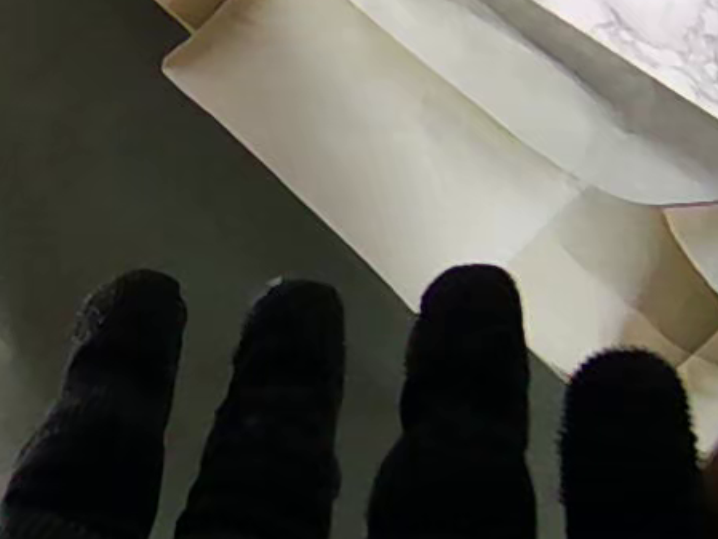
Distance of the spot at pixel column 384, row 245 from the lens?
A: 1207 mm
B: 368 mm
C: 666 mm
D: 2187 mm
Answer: C: 666 mm
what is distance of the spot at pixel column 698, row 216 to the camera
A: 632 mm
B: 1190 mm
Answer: A: 632 mm
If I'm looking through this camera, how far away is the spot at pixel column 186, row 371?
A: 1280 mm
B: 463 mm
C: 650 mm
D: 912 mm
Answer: C: 650 mm
